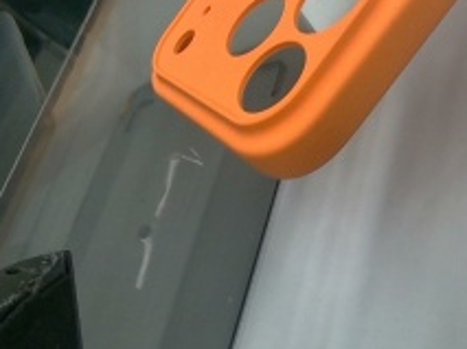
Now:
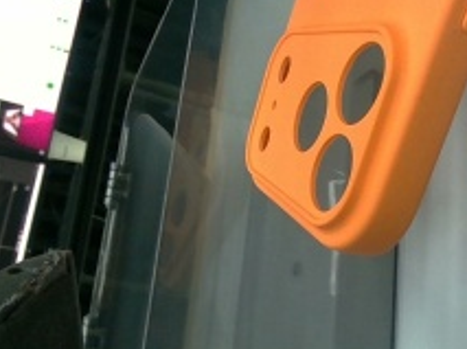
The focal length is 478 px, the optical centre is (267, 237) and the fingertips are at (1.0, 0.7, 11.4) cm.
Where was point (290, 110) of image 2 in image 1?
[229, 17]
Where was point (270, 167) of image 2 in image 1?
[186, 70]
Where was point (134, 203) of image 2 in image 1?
out of view
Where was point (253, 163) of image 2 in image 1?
[161, 65]
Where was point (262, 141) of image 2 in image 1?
[179, 44]
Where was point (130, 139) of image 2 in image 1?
out of view
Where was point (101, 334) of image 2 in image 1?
out of view
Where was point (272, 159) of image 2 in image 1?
[191, 61]
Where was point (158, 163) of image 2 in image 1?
[9, 73]
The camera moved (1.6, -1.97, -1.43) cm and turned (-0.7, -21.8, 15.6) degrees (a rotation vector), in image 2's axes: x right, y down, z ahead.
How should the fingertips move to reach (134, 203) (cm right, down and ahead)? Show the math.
Match in image 1: out of view, so can't triangulate
Depth ≈ 32.2 cm
Right of the camera = (x - centre x) × depth / focal length = (134 - 267) × 32.2 / 478 = -9.0 cm
Down from the camera = (y - centre y) × depth / focal length = (203 - 237) × 32.2 / 478 = -2.3 cm
Offset = (right, down, depth) - fingertips = (-9.0, -2.3, 32.2) - (1.0, 0.7, 11.4) = (-10.0, -3.0, 20.8) cm
Between the fingers? no
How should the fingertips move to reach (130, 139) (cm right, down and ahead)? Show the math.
Match in image 1: out of view, so can't triangulate
Depth ≈ 32.6 cm
Right of the camera = (x - centre x) × depth / focal length = (130 - 267) × 32.6 / 478 = -9.3 cm
Down from the camera = (y - centre y) × depth / focal length = (139 - 237) × 32.6 / 478 = -6.7 cm
Offset = (right, down, depth) - fingertips = (-9.3, -6.7, 32.6) - (1.0, 0.7, 11.4) = (-10.3, -7.4, 21.2) cm
Between the fingers? no
